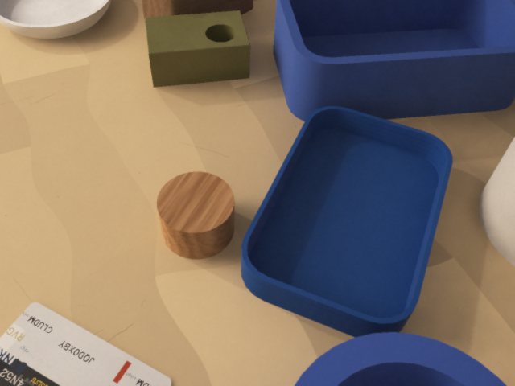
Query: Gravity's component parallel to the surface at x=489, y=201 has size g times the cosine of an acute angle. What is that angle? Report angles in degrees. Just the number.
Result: 0
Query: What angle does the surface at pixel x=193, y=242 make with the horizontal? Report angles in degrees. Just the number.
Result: 90
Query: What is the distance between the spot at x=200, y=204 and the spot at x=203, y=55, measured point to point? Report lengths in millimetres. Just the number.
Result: 132
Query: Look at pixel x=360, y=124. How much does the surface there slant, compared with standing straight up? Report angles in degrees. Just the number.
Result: 0
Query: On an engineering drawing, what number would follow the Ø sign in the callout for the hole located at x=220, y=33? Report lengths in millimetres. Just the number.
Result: 22
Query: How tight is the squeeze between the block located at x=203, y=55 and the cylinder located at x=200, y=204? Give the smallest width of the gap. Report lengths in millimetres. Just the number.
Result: 107
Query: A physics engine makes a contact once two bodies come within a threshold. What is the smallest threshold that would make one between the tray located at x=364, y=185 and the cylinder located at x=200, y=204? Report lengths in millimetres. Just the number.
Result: 11
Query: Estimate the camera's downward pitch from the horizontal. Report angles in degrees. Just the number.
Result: 51
